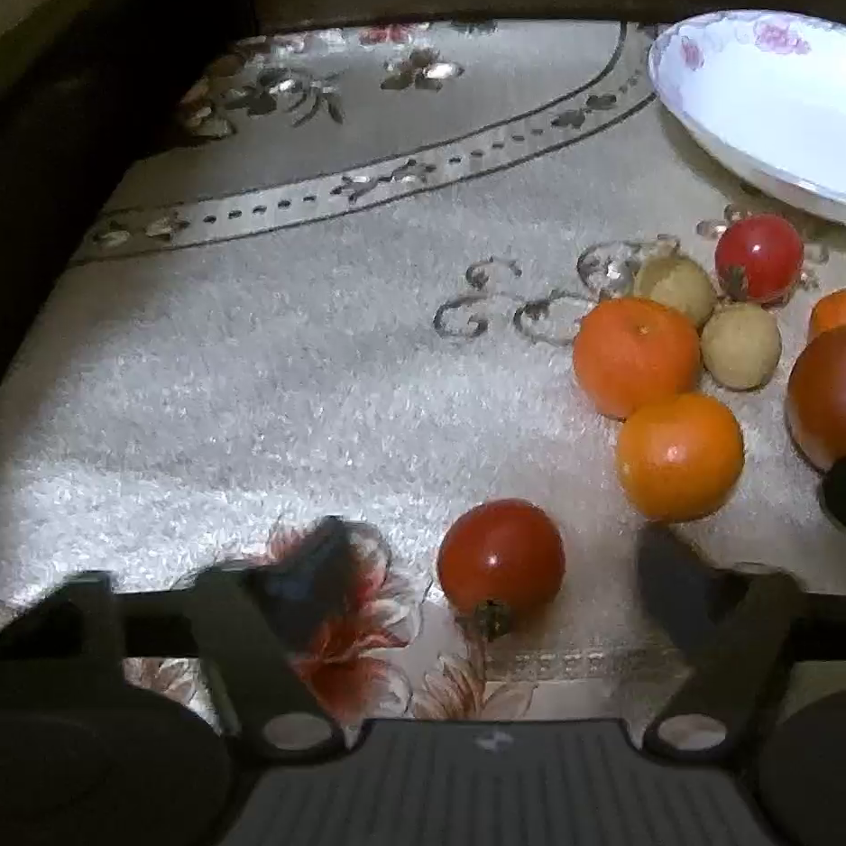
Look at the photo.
the small red tomato located at 499,562 width: 2.8 cm.
3D dist the white floral plate located at 830,118 to the small red tomato located at 499,562: 27.0 cm.
foreground pick, the small red tomato located at 499,562 vs the white floral plate located at 830,118: The small red tomato.
